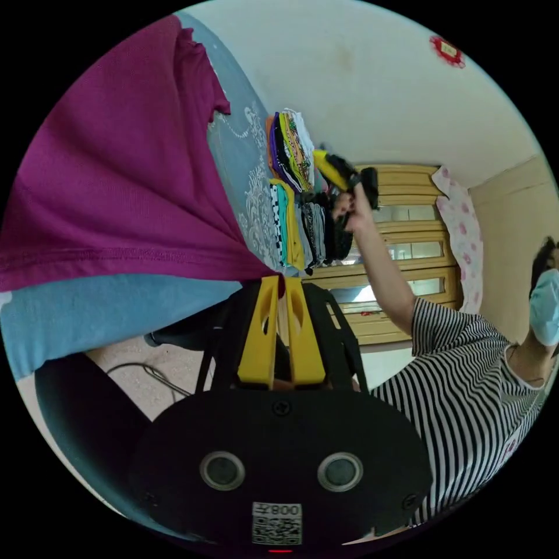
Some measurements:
the blue bed cover at pixel x=239, y=158-to-pixel x=372, y=322 depth gap (feet)	6.8
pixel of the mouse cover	No mouse cover visible
the wooden cabinet camera distance (feet)	7.4
